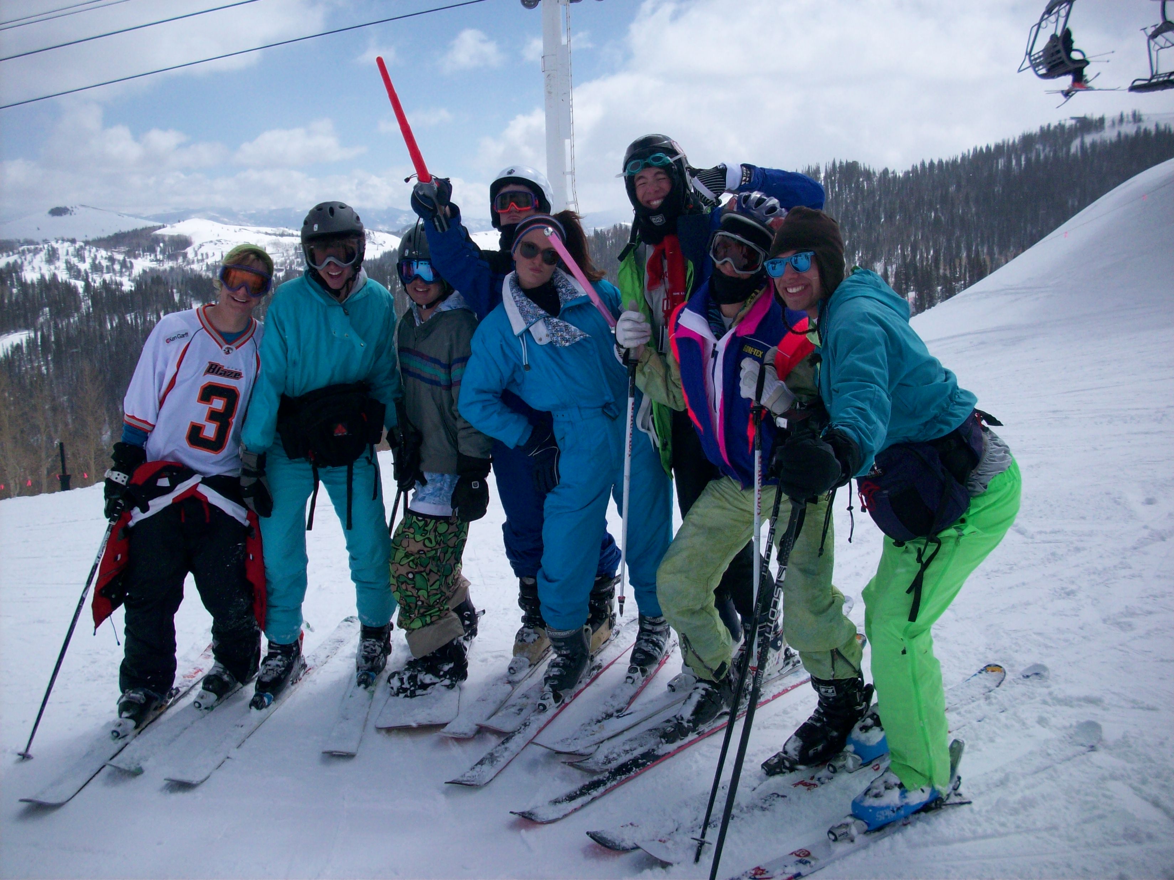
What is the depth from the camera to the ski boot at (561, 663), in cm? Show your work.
Edges: (552, 628), (543, 710)
Actual size across the line of sight ≈ 30.3 cm
Size in pixels = √((552 - 543)² + (710 - 628)²) = 82 px
Focal length ≈ 1250 px
Distance = focal length · actual size / size in pixels = 1250 · 30.3 / 82 = 461.9 cm
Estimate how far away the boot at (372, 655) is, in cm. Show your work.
Edges: (373, 626), (369, 687)
Actual size across the line of sight ≈ 23.4 cm
Size in pixels = √((373 - 369)² + (687 - 626)²) = 61 px
Distance = focal length · actual size / size in pixels = 1250 · 23.4 / 61 = 479.5 cm
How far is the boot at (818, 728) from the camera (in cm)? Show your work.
Edges: (763, 769), (873, 685)
Actual size across the line of sight ≈ 39.5 cm
Size in pixels = √((873 - 763)² + (769 - 685)²) = 138 px
Distance = focal length · actual size / size in pixels = 1250 · 39.5 / 138 = 357.8 cm
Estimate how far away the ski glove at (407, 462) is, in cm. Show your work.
Edges: (396, 425), (409, 490)
Actual size across the line of sight ≈ 24.3 cm
Size in pixels = √((409 - 396)² + (490 - 425)²) = 66 px
Distance = focal length · actual size / size in pixels = 1250 · 24.3 / 66 = 460.2 cm
